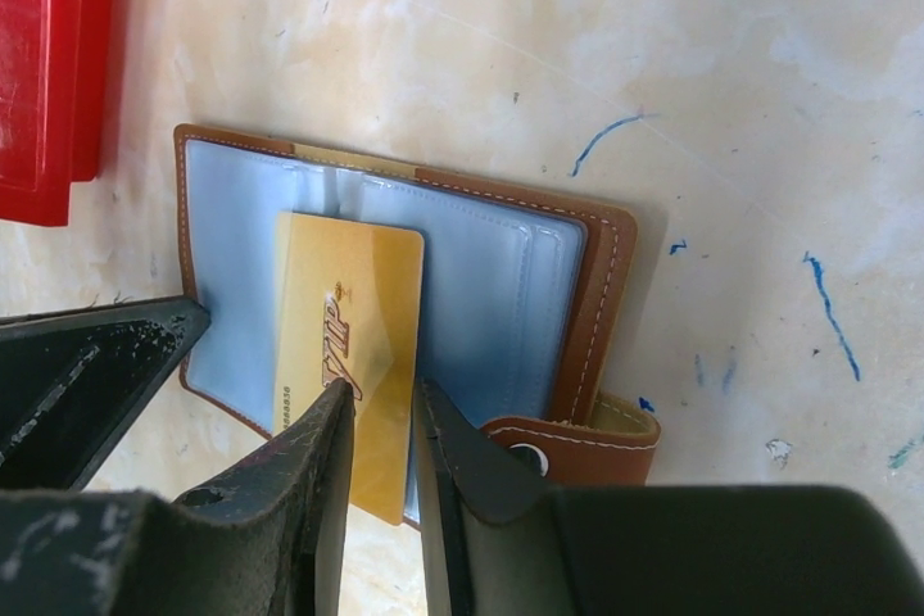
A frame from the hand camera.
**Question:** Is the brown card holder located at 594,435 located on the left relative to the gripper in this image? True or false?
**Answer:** false

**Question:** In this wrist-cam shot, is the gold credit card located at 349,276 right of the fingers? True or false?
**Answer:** false

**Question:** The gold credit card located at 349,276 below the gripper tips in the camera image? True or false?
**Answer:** false

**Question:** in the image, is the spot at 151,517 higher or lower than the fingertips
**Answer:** lower

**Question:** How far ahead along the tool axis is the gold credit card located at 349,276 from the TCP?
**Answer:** about 2.6 cm

